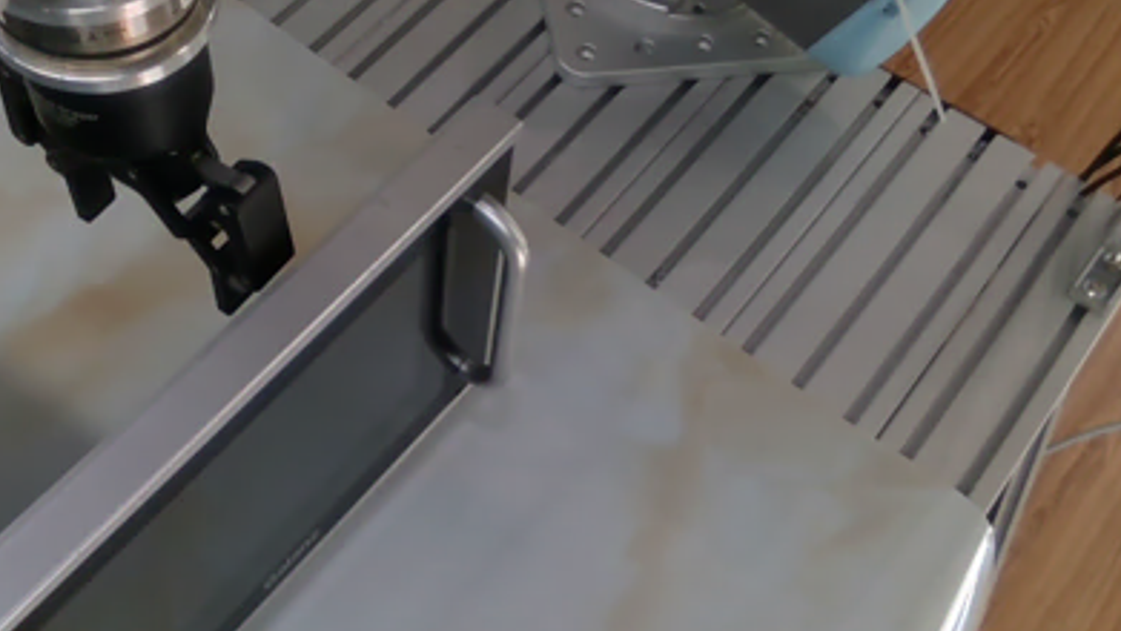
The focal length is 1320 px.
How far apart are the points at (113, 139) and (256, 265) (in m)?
0.085
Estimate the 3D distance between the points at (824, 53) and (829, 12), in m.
0.031
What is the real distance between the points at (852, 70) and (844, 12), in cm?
4.9
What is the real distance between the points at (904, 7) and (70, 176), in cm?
54.8
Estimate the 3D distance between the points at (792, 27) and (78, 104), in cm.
57.2
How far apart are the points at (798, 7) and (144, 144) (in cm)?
53.6
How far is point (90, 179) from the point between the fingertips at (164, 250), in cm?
4.9
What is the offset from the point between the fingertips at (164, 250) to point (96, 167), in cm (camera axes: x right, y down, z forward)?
-3.2, -3.9, -1.0
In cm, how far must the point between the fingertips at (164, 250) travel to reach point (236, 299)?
5.6
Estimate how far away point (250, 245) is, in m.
0.564
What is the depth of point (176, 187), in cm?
56.3
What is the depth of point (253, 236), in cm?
56.3
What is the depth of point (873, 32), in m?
0.861
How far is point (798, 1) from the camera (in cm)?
88.6
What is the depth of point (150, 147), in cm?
53.3
